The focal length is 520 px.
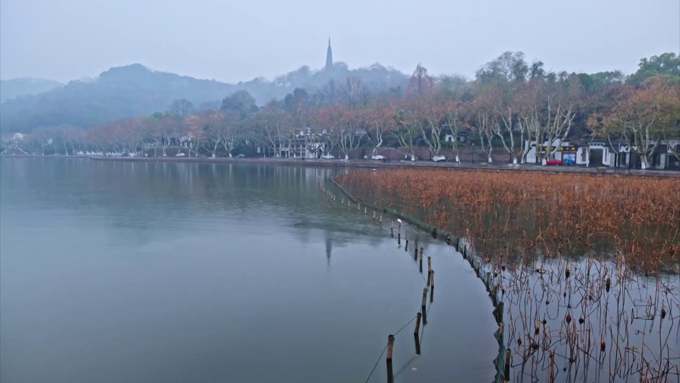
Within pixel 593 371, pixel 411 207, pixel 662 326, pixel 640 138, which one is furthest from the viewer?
pixel 640 138

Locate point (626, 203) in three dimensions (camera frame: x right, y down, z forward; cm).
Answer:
(990, 41, 1791)

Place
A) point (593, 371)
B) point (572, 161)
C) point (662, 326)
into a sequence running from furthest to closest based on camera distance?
point (572, 161), point (662, 326), point (593, 371)

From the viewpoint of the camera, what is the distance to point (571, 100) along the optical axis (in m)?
39.3

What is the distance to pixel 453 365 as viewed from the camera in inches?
288

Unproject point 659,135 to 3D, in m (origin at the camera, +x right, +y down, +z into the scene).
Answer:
(21.58, -3.75, 35.00)

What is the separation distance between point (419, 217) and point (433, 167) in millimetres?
23490

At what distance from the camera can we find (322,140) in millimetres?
62031

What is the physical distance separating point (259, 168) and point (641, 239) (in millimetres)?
40985

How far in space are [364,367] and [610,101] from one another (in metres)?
41.6

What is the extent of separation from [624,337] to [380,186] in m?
20.1

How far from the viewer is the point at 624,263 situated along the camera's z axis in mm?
10711

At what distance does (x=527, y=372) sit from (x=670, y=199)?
14951 mm

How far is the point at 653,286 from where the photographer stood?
1033cm

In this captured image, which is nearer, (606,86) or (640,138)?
(640,138)

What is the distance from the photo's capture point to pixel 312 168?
51156mm

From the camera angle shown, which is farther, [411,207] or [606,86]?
[606,86]

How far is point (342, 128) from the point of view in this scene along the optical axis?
174ft

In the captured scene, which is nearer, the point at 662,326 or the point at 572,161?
the point at 662,326

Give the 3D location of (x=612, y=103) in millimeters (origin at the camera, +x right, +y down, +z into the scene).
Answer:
(20953, -6712, 39812)

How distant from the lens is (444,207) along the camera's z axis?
19328 millimetres

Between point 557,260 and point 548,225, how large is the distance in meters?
3.47

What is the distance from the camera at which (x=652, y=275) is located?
11.0 m
